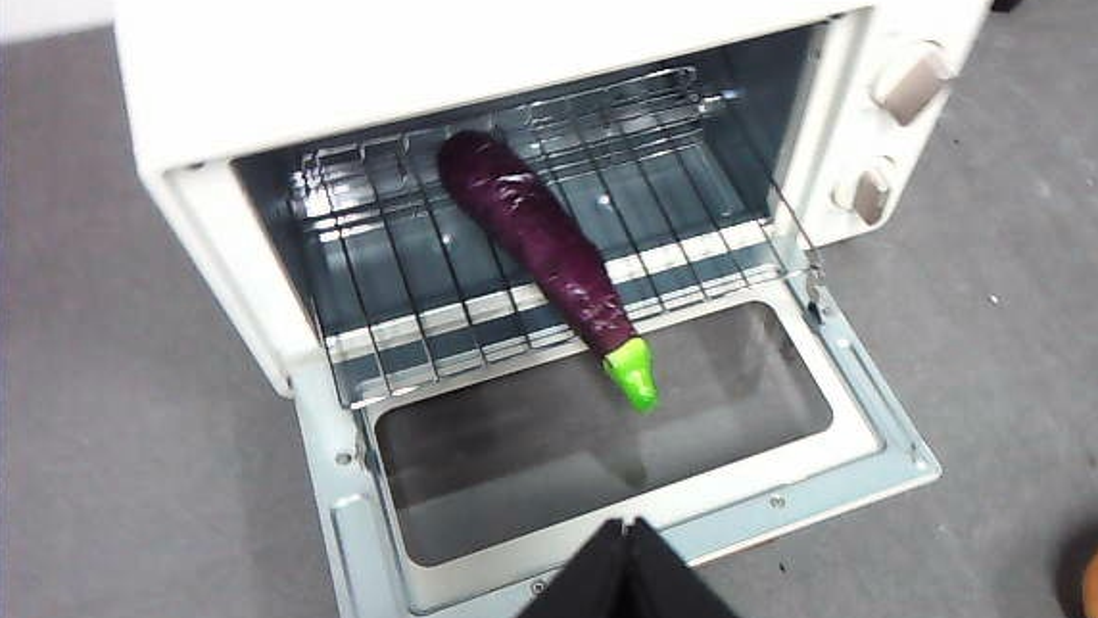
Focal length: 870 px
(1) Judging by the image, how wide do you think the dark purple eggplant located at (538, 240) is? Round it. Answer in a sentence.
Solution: The estimated width of the dark purple eggplant located at (538, 240) is 3 cm.
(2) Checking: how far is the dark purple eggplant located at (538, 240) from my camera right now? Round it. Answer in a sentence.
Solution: From where the picture was taken, the dark purple eggplant located at (538, 240) is about 40 cm away.
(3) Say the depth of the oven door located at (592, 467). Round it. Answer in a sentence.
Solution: Looking through the camera, the oven door located at (592, 467) is about 48 cm away.
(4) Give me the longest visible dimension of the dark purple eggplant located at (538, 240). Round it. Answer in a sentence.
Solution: In the real world, the longest dimension of the dark purple eggplant located at (538, 240) is about 15 cm.
